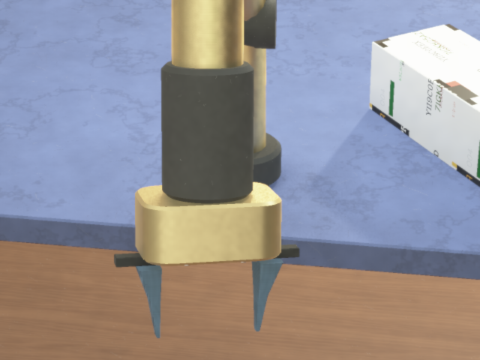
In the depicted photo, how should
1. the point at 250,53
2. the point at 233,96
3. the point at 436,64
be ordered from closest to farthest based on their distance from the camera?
the point at 233,96 → the point at 250,53 → the point at 436,64

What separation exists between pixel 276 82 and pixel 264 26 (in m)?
0.297

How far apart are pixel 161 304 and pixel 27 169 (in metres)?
1.077

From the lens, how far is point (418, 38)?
1527 millimetres

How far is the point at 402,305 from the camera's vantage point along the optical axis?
2.489 m

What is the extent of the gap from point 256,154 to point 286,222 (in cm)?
8.2

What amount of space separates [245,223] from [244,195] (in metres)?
0.018

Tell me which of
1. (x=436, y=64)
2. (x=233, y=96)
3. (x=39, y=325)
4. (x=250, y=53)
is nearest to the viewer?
(x=233, y=96)

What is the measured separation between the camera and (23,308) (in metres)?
2.486

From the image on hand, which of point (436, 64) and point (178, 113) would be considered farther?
point (436, 64)

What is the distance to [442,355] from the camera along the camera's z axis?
7.754ft

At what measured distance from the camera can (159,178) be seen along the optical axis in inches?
56.18

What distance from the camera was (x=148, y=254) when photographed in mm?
855

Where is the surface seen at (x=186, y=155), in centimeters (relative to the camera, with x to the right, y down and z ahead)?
(-3.1, -1.4, 84.6)

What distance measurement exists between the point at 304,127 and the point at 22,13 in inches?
18.14

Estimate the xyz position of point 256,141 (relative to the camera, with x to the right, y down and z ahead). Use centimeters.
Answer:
(1.6, -3.7, 139.4)

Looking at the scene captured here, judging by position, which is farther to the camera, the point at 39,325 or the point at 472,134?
the point at 39,325

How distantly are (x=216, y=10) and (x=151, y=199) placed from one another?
0.120m

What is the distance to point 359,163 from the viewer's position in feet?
4.763

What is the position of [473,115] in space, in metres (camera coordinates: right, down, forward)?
(0.225, -0.062, 1.388)

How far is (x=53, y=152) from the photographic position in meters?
1.476

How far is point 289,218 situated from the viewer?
4.459ft
